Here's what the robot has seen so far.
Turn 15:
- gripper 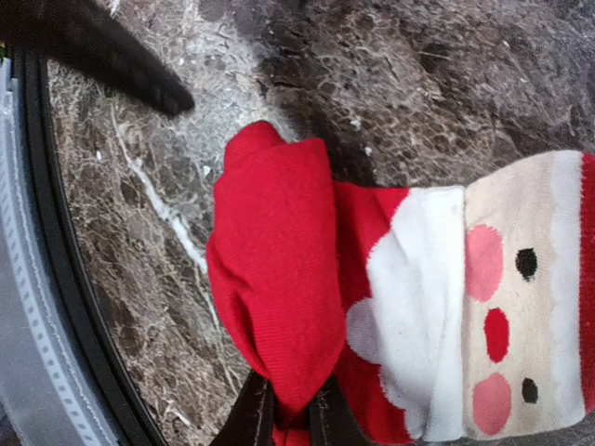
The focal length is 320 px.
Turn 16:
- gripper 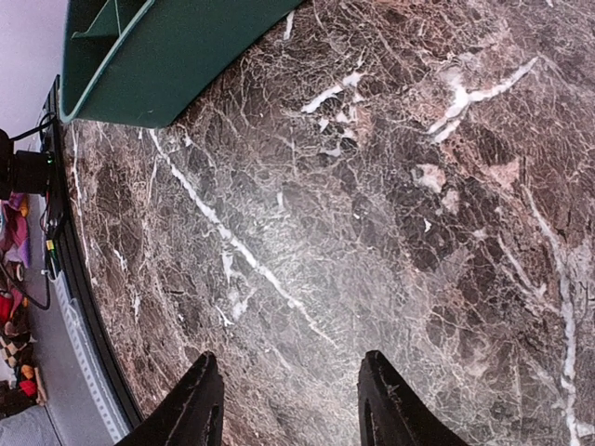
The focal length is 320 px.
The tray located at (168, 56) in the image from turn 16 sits 164 mm from the camera.
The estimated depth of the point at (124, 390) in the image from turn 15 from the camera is 145 mm.
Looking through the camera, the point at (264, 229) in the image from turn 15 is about 71 mm away.
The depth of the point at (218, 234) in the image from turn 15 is 76 mm.
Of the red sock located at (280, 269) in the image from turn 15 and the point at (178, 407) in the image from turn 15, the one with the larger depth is the point at (178, 407) in the image from turn 15.
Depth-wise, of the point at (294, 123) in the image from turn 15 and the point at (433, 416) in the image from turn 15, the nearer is the point at (433, 416) in the image from turn 15.
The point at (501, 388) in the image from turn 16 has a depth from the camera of 114 mm.
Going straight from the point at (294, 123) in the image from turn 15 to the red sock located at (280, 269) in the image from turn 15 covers 47 mm.
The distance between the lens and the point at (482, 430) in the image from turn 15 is 64 mm.
